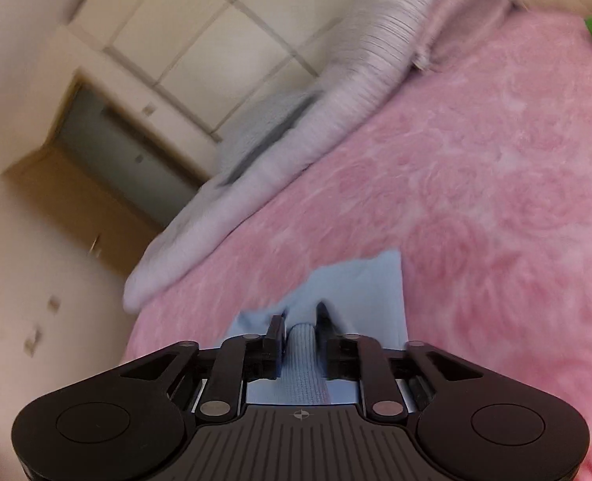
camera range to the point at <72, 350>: 146.8 centimetres.
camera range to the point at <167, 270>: 104.1 centimetres.
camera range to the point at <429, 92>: 57.1 centimetres.
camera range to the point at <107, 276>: 194.7 centimetres.
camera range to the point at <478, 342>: 21.5 centimetres.
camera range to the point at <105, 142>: 288.2 centimetres.
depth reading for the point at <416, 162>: 46.4 centimetres.
